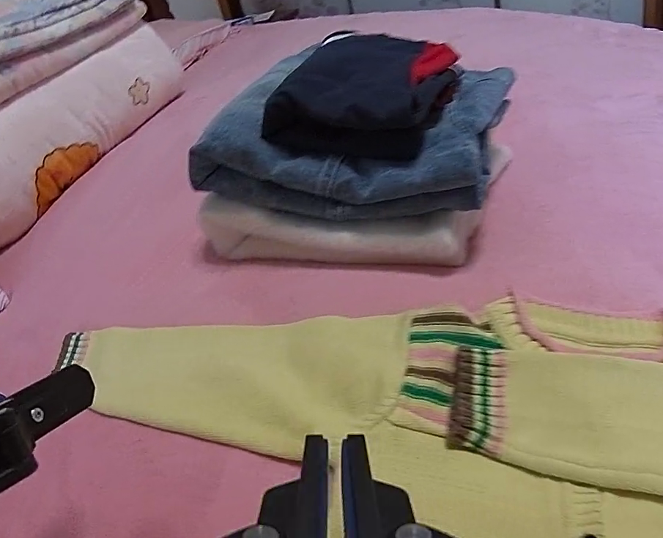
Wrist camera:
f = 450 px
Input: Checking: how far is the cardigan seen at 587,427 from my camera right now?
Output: 23.6cm or so.
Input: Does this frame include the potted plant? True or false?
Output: false
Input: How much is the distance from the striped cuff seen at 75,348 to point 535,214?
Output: Roughly 47.5cm in a straight line.
